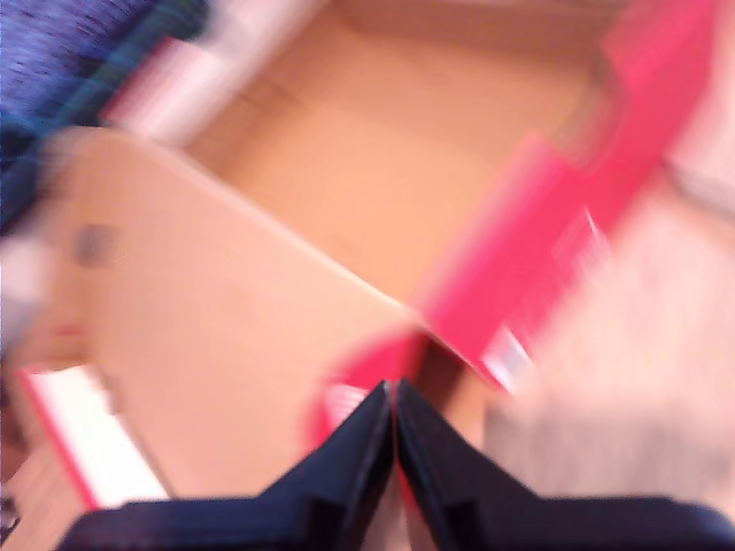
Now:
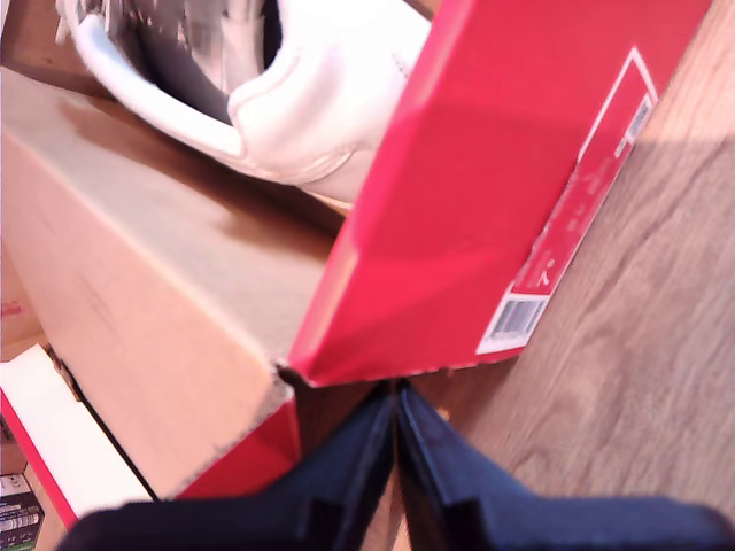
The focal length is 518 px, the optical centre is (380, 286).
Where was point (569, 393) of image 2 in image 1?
[520, 424]
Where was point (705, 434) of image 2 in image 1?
[601, 453]
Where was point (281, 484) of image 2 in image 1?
on the gripper
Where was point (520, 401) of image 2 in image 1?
[487, 429]
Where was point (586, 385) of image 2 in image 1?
[532, 420]
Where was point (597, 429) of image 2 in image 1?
[535, 449]
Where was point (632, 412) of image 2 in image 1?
[558, 438]
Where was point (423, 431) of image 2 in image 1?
on the gripper
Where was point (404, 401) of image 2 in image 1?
on the gripper
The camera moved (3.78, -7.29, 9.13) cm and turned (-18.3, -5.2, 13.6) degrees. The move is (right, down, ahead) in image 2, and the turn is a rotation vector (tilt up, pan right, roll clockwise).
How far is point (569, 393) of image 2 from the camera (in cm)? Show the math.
Same point in image 1: (520, 424)
Lens distortion: small
With the camera's turn undone = (520, 424) rotated by (18.3, 5.2, -13.6) degrees = (577, 216)
Shift in y = 216 - 393 = -177 px
Pixels from centre = 216 - 286 = -70 px
Depth = (focal length × move down - pixels from centre × move ahead) / shift = (518 × (-7.29) - (-70) × 9.13) / (-177) = (-3776.22 - (-639.1)) / (-177) = -3137.12 / (-177) = 17.7 cm
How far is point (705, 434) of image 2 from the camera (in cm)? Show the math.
Same point in image 1: (601, 453)
Lens distortion: small
With the camera's turn undone = (601, 453) rotated by (18.3, 5.2, -13.6) degrees = (664, 225)
Shift in y = 225 - 434 = -209 px
Pixels from centre = 225 - 286 = -61 px
Depth = (focal length × move down - pixels from centre × move ahead) / shift = (518 × (-7.29) - (-61) × 9.13) / (-209) = (-3776.22 - (-556.93)) / (-209) = -3219.29 / (-209) = 15.4 cm
